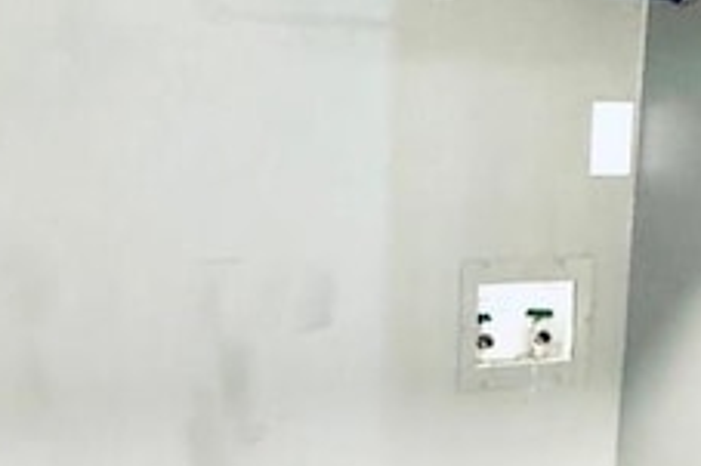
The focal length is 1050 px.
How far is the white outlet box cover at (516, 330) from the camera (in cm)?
189.0
